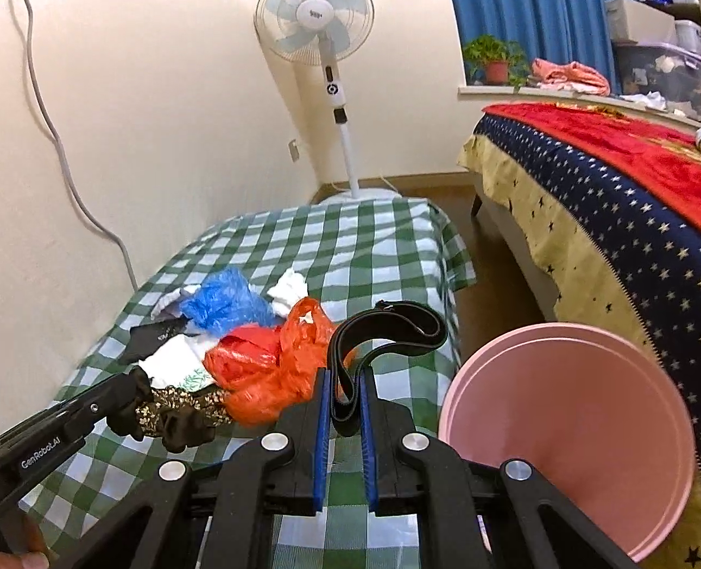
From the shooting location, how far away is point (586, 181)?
361 mm

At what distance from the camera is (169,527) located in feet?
0.14

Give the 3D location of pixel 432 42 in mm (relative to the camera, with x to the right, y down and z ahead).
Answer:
(371, -1091, 1174)

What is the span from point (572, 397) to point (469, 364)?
0.16 meters

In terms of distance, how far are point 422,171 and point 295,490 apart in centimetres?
163.1

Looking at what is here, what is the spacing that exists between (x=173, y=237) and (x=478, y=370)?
59.2cm

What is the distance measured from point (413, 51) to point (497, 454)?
5.001ft

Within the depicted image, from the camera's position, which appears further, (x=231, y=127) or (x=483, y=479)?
(x=231, y=127)

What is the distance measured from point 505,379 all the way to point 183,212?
655 mm

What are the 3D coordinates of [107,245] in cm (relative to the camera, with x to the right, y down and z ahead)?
(-38.7, -6.6, 42.9)

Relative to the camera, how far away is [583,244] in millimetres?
375

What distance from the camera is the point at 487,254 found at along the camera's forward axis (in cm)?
106.2

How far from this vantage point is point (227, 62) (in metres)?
0.78

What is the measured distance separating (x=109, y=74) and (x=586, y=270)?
2.673 feet

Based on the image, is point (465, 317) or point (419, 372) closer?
point (419, 372)

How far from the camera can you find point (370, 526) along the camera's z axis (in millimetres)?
167

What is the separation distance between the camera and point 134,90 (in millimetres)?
450

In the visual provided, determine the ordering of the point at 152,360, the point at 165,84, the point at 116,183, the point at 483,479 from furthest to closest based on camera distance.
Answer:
the point at 165,84 > the point at 116,183 > the point at 152,360 > the point at 483,479

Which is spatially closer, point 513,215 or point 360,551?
point 360,551

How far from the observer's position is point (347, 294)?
380 millimetres

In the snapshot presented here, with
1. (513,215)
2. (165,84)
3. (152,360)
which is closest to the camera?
(152,360)

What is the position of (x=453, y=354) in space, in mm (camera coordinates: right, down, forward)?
(103, 69, 318)

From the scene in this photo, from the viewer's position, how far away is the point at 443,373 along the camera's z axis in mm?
274
